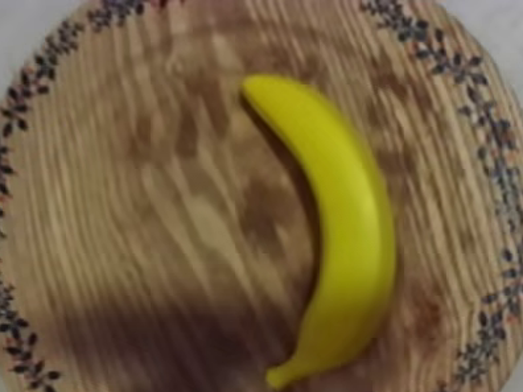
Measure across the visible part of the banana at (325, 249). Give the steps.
Actual span ≈ 14.3 cm
Opposite edges: (312, 89), (335, 366)
Apparent span = √((335 − 312)² + (366 − 89)²) = 278 px
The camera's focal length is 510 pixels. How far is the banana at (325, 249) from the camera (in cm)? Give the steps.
Distance = focal length × actual span ÷ apparent span = 510 × 14.3 ÷ 278 = 26.2 cm
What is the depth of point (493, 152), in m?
0.24
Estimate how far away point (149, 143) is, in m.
0.27
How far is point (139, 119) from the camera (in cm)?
27.4
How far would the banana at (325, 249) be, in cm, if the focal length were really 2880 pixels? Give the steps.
Distance = focal length × actual span ÷ apparent span = 2880 × 14.3 ÷ 278 = 148.1 cm
